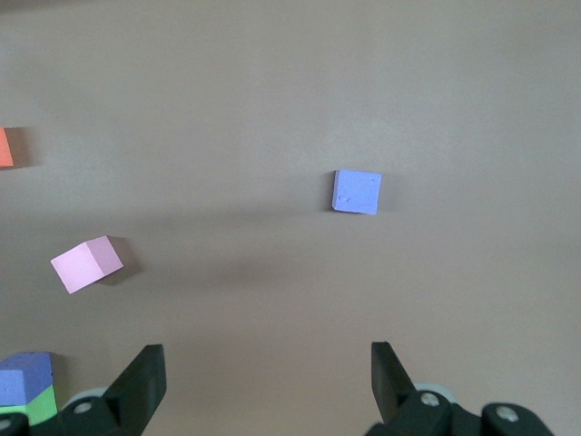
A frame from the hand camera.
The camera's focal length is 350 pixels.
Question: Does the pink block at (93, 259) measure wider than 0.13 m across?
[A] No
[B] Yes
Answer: [A] No

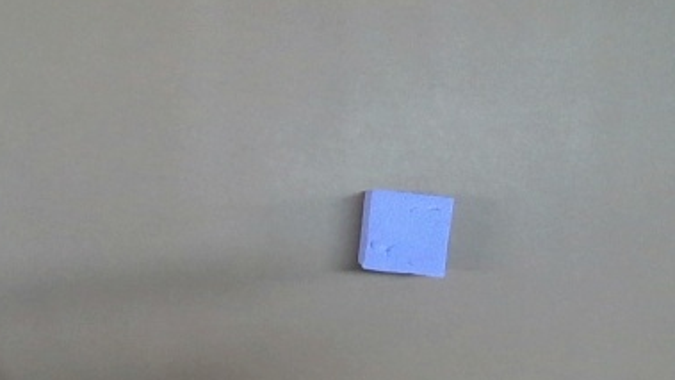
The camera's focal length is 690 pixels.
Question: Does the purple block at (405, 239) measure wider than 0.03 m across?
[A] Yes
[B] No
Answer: [A] Yes

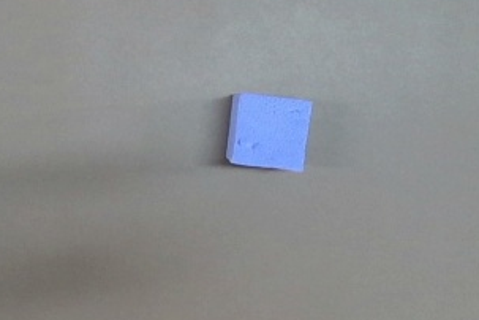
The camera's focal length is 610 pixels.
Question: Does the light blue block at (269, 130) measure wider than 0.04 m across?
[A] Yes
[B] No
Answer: [A] Yes

